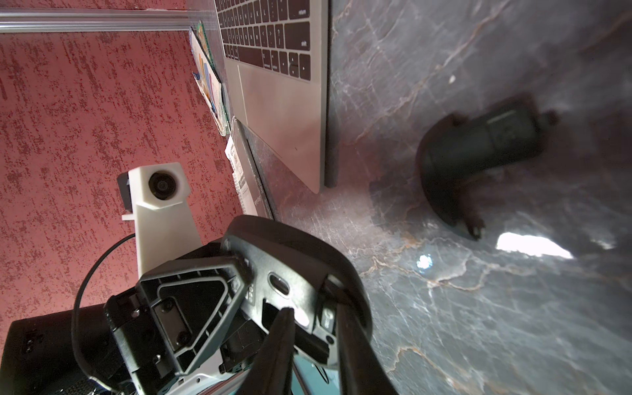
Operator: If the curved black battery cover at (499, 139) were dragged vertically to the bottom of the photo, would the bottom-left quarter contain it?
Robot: no
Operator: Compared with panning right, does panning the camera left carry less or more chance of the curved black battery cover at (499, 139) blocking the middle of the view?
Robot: less
